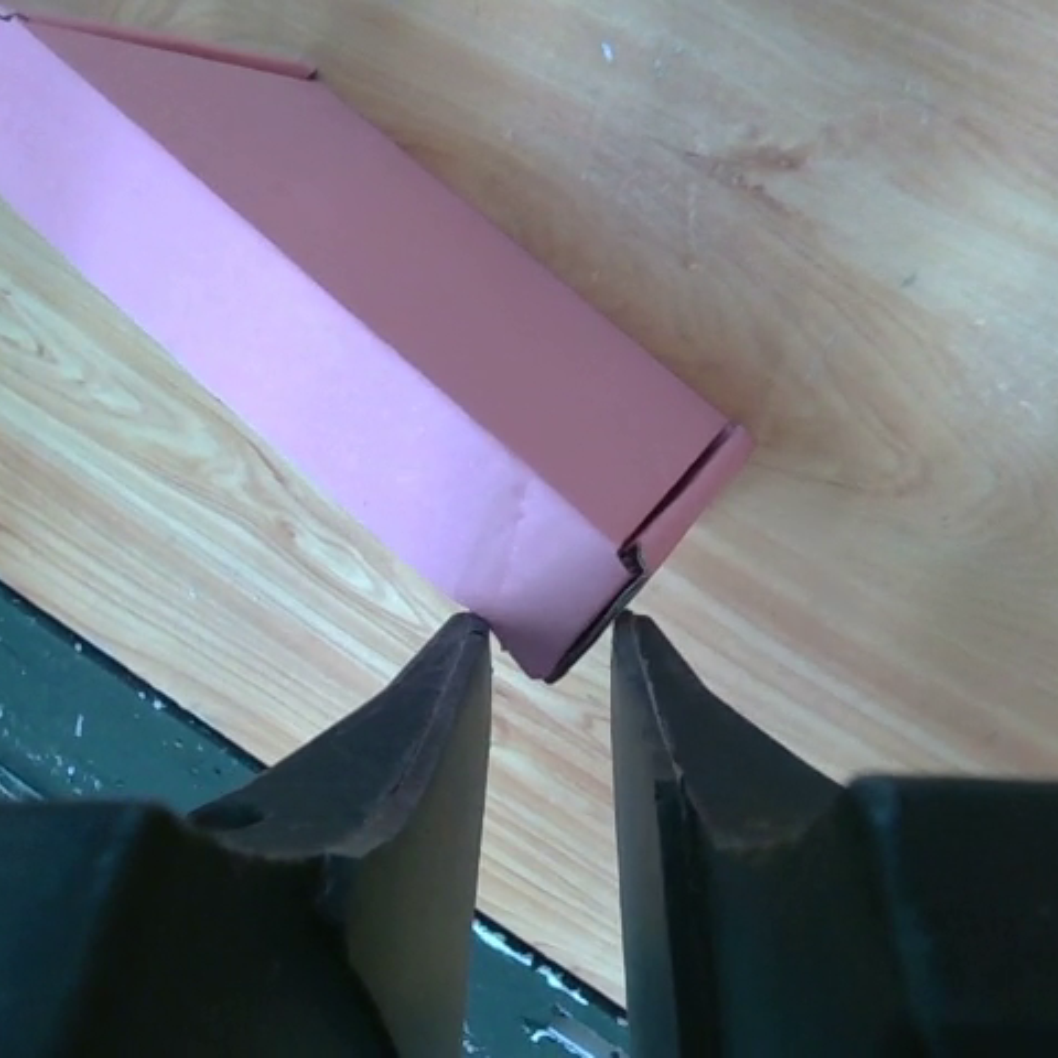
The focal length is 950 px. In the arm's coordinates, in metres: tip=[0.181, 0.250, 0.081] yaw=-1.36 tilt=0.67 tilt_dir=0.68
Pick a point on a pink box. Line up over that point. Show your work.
Pink box: at (404, 353)
Where the gripper would land: (632, 518)
Gap right in the picture ≈ -0.011 m
Gap up in the picture ≈ 0.045 m
Picture right, in the arm's axes = (cos(yaw), sin(yaw)) = (cos(-1.36), sin(-1.36)) = (0.209, -0.978)
Picture up, in the arm's axes = (-sin(yaw), cos(yaw)) = (0.978, 0.209)
Move = gap right × picture right + gap up × picture up = -0.011 × (0.209, -0.978) + 0.045 × (0.978, 0.209) = (0.042, 0.020) m
Goal = tip + move = (0.181, 0.250) + (0.042, 0.020) = (0.223, 0.270) m
Length of the move = √(0.042² + 0.020²) = 0.047 m
Lined up before the move (within 0.02 m)? 0.047 ≥ 0.02, so no
